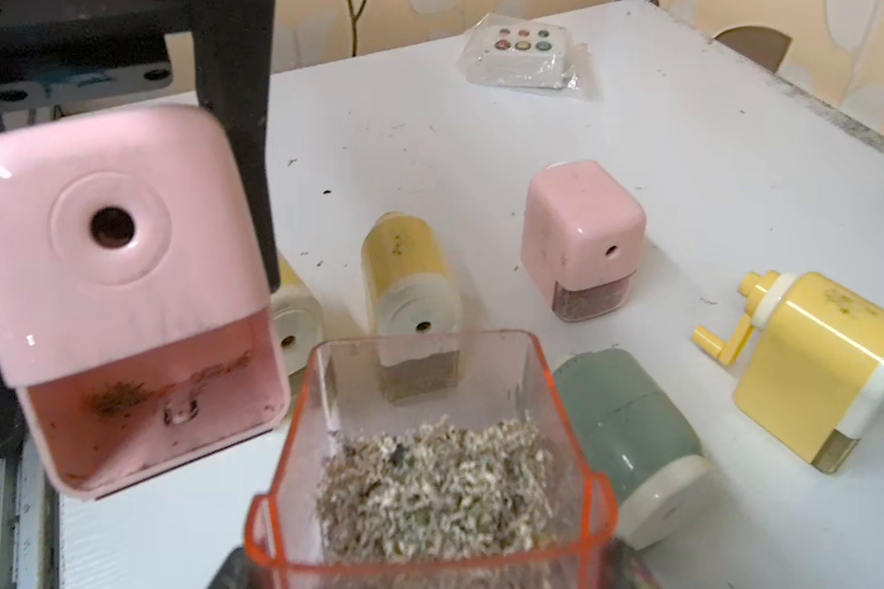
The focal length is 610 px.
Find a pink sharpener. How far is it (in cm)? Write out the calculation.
Pixel: (583, 238)
Edges: (523, 235), (642, 247)
Size in pixels = √((642 − 523)² + (247 − 235)²) = 120 px
Physical size ≈ 7.5 cm
Distance = focal length × physical size / size in pixels = 610 × 7.5 / 120 = 38.1 cm
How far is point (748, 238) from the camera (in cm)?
47.0
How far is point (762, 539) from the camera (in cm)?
30.5
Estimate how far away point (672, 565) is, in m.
0.30
